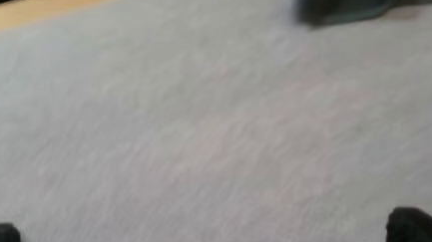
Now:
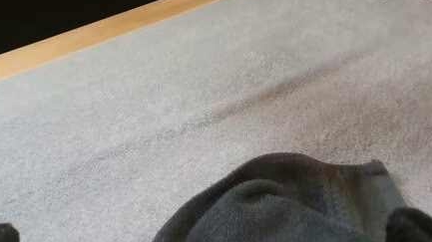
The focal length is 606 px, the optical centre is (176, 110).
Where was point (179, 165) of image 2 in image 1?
[288, 93]
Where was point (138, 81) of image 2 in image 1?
[254, 8]
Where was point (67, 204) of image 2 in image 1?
[172, 117]
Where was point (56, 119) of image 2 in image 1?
[169, 37]
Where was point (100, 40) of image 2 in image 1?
out of view
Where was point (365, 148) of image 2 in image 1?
out of view
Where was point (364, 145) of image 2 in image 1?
out of view
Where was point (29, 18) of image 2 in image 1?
out of view
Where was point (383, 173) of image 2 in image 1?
out of view
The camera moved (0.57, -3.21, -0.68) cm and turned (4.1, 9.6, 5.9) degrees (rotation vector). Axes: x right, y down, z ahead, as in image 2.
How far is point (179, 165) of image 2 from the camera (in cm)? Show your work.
Match in image 1: (288, 93)
Lens distortion: small
Without the rotation = (288, 93) rotated by (-4.1, -9.6, -5.9) degrees = (185, 130)
Shift in y = 130 - 165 = -35 px
Pixels from centre = 130 - 110 = 20 px
Depth = (focal length * move down - pixels from centre * move ahead) / shift = (606 * (-3.21) - 20 * (-0.68)) / (-35) = (-1945.26 - (-13.6)) / (-35) = -1931.66 / (-35) = 55.2 cm
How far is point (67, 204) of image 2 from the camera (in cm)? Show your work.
Match in image 1: (172, 117)
Lens distortion: small
Without the rotation = (172, 117) rotated by (-4.1, -9.6, -5.9) degrees = (72, 167)
Shift in y = 167 - 204 = -37 px
Pixels from centre = 167 - 110 = 57 px
Depth = (focal length * move down - pixels from centre * move ahead) / shift = (606 * (-3.21) - 57 * (-0.68)) / (-37) = (-1945.26 - (-38.76)) / (-37) = -1906.5 / (-37) = 51.5 cm
